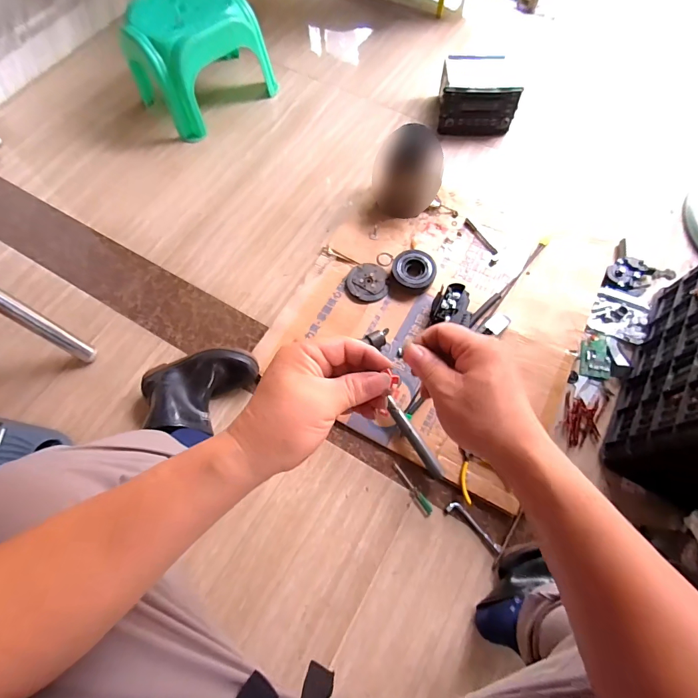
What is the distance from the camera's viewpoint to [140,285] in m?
0.96

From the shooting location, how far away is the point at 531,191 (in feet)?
3.39

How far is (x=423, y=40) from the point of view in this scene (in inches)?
51.48

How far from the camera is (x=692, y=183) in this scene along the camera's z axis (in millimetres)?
1020

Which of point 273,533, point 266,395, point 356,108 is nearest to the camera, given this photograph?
point 266,395

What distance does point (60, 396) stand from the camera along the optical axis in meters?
0.84

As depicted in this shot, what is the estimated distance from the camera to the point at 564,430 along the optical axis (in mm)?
766

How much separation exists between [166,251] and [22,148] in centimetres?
72.7

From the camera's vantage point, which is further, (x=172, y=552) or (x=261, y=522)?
(x=261, y=522)

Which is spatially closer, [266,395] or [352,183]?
[266,395]

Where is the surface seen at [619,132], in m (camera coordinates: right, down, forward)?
(0.789, -0.628, 1.084)

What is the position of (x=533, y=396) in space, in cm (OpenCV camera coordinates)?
(38.5, 10.0, 76.9)

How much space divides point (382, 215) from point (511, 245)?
1.097ft

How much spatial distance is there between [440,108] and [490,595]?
48.01 inches

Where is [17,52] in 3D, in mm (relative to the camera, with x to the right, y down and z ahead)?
(-1080, -968, 1261)

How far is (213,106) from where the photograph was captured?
1263 mm

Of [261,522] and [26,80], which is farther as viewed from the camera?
[26,80]

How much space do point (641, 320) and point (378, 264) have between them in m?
0.62

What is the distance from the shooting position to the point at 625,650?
0.670 ft

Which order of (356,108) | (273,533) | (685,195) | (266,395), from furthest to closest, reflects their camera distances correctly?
(356,108) → (685,195) → (273,533) → (266,395)

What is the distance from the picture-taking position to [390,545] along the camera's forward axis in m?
0.71

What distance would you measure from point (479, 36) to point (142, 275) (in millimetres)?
1323

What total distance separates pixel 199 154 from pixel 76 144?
430mm
